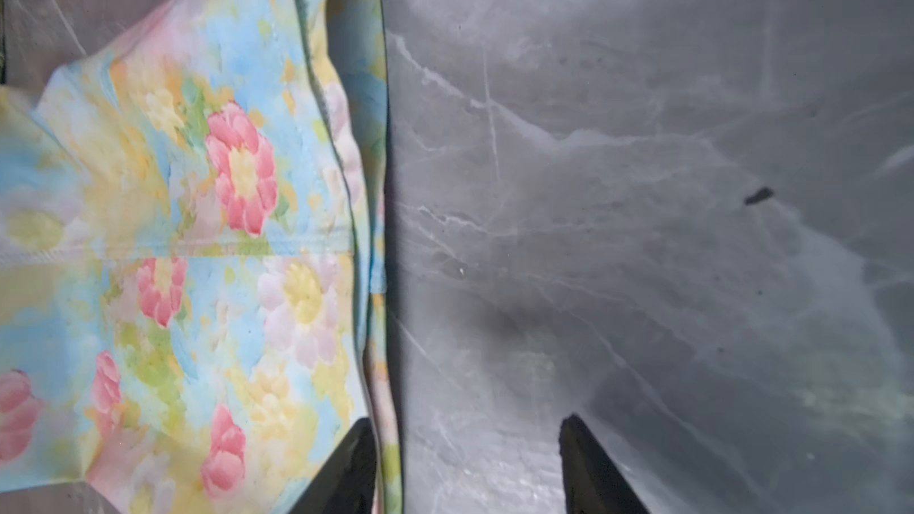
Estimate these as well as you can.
What's the left-right separation from the fingertips to the floral skirt at pixel (161, 274) (millimeters)?
Answer:
left: 166
Looking at this photo, what's the depth of the floral skirt at pixel (161, 274) (millimeters)? Number only.
Answer:
205
